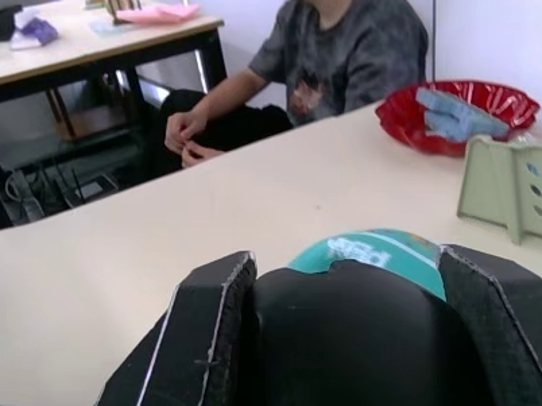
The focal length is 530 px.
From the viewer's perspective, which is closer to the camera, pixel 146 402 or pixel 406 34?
pixel 146 402

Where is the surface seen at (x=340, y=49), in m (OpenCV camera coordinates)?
(0.153, -0.336, 1.171)

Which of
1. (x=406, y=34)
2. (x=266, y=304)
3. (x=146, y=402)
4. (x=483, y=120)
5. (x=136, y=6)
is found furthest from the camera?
(x=136, y=6)

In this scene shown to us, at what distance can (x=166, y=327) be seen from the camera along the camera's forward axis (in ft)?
0.228

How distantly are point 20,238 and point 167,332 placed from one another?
0.752 metres

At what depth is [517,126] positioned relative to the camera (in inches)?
27.59

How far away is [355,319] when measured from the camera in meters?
0.076

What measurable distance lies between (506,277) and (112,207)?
29.68 inches

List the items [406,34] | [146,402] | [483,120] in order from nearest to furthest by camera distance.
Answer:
[146,402], [483,120], [406,34]

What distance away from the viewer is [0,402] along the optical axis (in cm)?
47.9

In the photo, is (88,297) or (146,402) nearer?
(146,402)

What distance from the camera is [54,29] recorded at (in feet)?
5.255

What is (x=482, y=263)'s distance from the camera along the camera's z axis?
78mm

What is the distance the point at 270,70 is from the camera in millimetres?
1404

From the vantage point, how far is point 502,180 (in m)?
0.530

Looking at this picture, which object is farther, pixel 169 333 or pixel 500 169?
pixel 500 169

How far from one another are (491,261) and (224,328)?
0.042 metres

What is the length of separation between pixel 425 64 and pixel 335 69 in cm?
20.1

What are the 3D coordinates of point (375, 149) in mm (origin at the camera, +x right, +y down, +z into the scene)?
(157, -80, 794)

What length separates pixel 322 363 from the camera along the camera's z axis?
70mm

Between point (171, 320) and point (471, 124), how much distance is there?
707 mm

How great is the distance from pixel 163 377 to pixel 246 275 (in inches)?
1.10

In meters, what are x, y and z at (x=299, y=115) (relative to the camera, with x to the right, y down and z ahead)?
(0.073, -0.219, 1.340)
